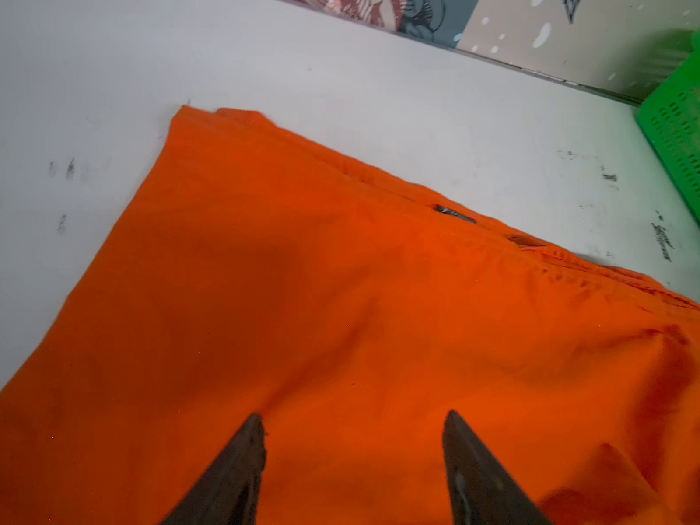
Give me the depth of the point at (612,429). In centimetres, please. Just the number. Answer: 21.9
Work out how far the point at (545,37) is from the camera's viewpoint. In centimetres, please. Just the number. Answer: 39.6
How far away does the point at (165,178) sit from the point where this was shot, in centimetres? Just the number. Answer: 20.1
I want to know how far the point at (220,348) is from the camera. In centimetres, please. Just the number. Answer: 17.4
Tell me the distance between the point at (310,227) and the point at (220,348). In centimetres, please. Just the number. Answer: 9.2
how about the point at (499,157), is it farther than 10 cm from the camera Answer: Yes
